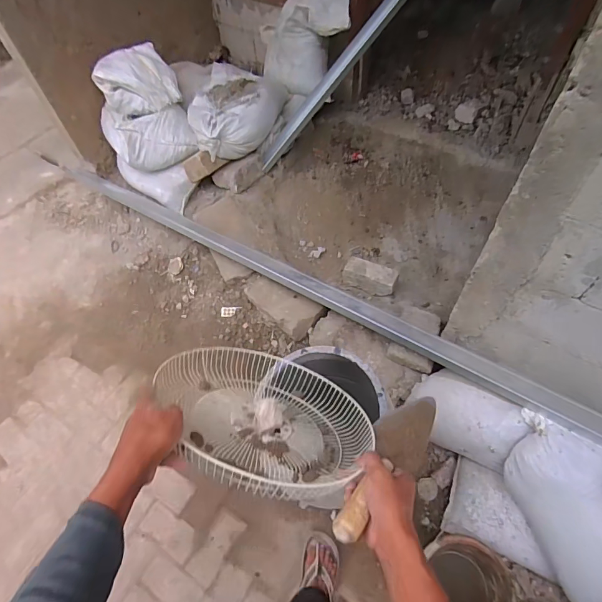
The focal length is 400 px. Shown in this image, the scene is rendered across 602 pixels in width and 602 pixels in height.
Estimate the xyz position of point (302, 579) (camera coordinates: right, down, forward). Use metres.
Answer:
(0.005, 0.807, 1.157)

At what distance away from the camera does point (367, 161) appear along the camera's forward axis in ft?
6.378

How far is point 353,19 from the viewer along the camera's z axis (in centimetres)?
167.6

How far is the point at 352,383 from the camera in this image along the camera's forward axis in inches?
39.76

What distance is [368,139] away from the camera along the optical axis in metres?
1.986

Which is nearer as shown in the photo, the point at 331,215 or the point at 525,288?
the point at 525,288

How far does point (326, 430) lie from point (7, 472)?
1395 mm

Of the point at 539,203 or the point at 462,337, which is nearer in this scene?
the point at 539,203

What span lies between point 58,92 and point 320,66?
1.105 meters

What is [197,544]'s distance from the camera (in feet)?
4.154

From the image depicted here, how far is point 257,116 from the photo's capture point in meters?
1.660

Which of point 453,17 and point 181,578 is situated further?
point 453,17

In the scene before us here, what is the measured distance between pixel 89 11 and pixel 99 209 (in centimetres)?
88.5

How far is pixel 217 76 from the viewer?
179.5 centimetres

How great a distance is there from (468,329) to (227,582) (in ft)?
3.467

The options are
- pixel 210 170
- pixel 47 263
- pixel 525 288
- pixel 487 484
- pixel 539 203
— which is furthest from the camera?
pixel 47 263

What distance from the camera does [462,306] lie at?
3.759 ft

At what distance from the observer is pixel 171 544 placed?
1267 mm

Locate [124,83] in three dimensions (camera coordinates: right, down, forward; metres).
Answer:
(-0.720, -0.887, 1.624)

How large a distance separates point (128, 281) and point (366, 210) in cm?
112.1

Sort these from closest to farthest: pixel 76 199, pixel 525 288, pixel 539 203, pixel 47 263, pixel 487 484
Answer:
pixel 539 203
pixel 525 288
pixel 487 484
pixel 47 263
pixel 76 199

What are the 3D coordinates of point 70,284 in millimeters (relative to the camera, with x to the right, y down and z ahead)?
(-1057, -76, 1830)

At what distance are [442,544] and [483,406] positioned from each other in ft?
1.281
